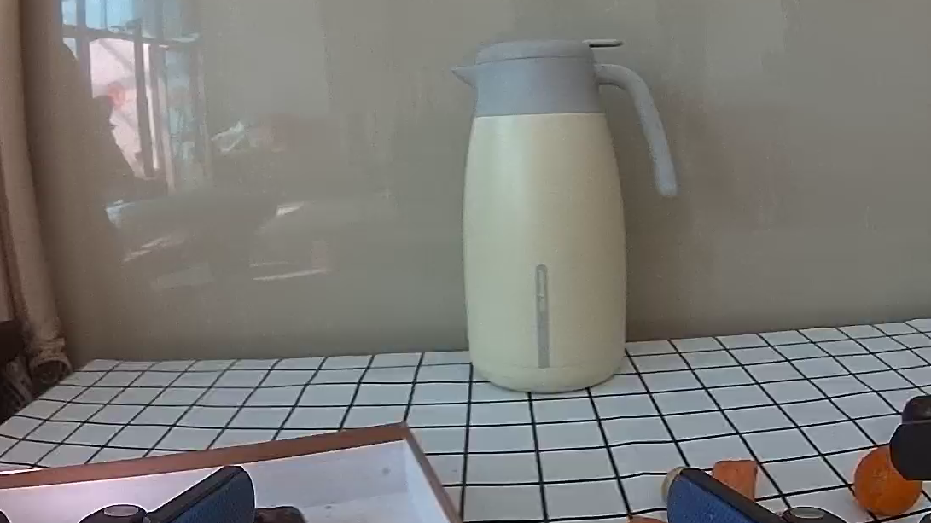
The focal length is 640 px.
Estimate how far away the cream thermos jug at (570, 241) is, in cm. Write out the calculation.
True size ≈ 26.5 cm
Endpoints: (559, 40), (579, 387)
Apparent size = √((579 - 559)² + (387 - 40)²) = 348 px
Depth = focal length · true size / apparent size = 640 · 26.5 / 348 = 48.7 cm
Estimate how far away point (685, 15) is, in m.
0.534
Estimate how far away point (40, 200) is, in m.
0.616
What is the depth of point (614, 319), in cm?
50.1
